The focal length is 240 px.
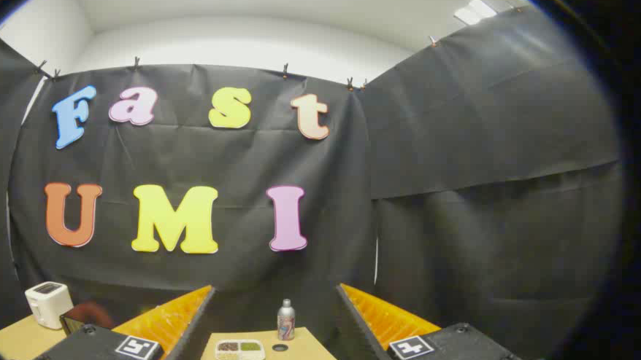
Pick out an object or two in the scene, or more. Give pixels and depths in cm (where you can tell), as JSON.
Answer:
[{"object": "toaster", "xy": [47, 302]}, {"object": "compartment dish", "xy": [239, 350], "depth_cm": 51.9}, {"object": "small bottle", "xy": [285, 321], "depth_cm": 65.9}]

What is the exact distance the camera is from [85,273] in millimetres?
465

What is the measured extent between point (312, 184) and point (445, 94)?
748 millimetres

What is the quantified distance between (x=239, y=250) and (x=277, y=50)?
1.920m

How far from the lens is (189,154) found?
34.16 inches

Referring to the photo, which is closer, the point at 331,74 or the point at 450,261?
the point at 450,261

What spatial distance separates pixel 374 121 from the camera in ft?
4.010

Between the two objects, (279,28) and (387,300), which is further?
(279,28)

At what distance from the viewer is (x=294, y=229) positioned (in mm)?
929

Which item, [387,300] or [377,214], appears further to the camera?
[377,214]

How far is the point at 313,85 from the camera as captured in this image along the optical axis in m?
1.308

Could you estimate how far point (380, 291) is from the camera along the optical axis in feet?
3.107

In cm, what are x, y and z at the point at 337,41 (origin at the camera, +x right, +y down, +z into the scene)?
(28.9, -176.5, 219.8)

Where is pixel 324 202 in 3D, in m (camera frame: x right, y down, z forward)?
(0.020, 0.117, 1.054)

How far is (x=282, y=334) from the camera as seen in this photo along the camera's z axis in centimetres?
64.7

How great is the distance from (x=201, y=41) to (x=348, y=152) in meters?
1.708

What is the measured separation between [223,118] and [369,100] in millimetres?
823

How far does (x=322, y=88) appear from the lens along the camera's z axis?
132.2 centimetres
